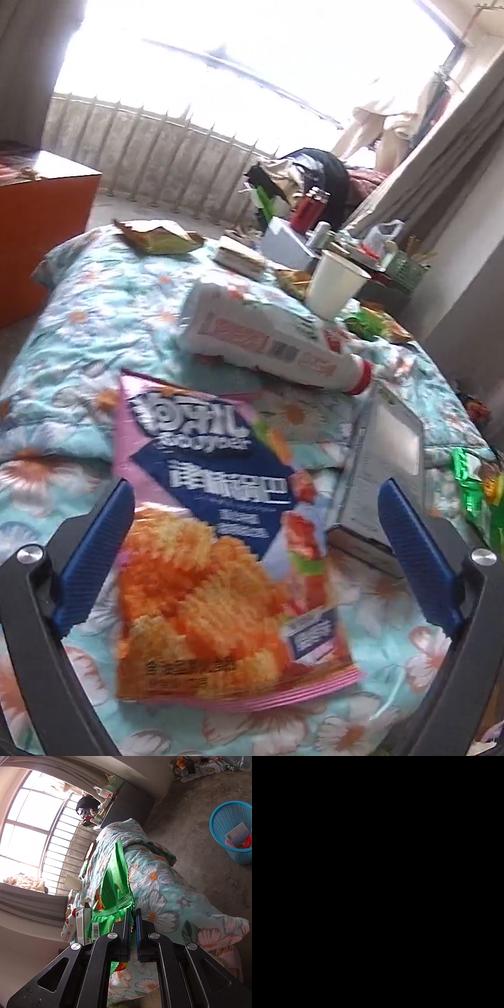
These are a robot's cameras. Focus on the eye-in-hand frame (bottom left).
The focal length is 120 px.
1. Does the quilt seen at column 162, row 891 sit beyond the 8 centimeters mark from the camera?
yes
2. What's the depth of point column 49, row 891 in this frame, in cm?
about 225.9 centimeters
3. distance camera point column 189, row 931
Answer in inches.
about 4.0 inches
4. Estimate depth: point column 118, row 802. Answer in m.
about 0.940 meters
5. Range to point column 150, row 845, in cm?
about 29.3 centimeters
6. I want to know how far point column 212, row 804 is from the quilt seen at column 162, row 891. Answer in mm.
about 842 millimeters
